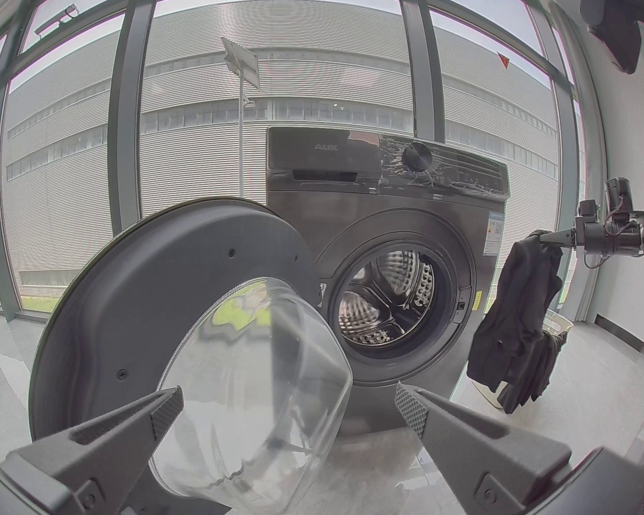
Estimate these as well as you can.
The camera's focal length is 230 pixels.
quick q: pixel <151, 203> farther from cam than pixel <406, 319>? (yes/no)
Yes
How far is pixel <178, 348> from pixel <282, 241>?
170mm
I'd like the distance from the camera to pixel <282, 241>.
275mm
